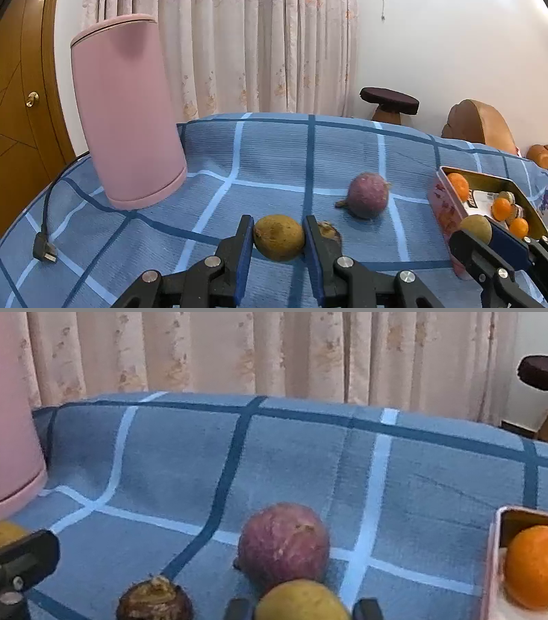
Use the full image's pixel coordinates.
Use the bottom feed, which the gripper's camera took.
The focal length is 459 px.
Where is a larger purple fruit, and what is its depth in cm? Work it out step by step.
Position in the image: (283, 545)
Opposite edges: (236, 555), (329, 535)
Size in pixels = sqrt((329 - 236)**2 + (555 - 535)**2) = 95 px
Actual size ~ 4.9 cm
Depth = focal length * actual size / size in pixels = 459 * 4.9 / 95 = 23.7 cm
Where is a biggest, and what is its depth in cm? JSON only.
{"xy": [544, 568], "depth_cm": 21.2}
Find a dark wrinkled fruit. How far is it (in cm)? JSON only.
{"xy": [155, 611], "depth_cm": 20.8}
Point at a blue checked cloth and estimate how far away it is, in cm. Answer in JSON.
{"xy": [387, 480], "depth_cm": 30.1}
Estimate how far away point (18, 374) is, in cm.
32.4
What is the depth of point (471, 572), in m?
0.265
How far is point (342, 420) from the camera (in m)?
0.327
